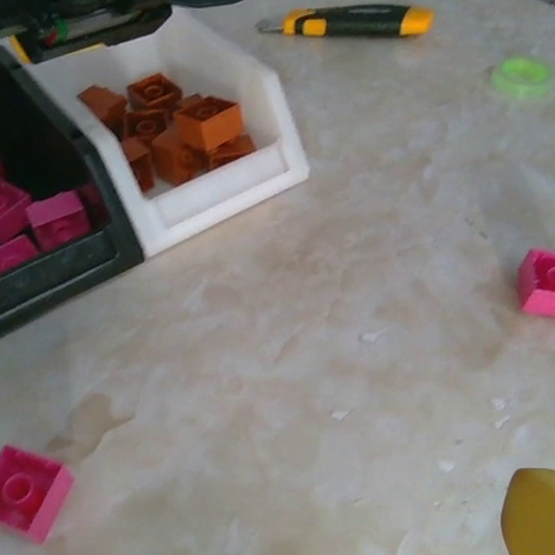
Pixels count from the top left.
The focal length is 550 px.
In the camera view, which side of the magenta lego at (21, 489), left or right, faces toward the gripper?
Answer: Right
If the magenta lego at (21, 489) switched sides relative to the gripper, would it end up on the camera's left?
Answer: No
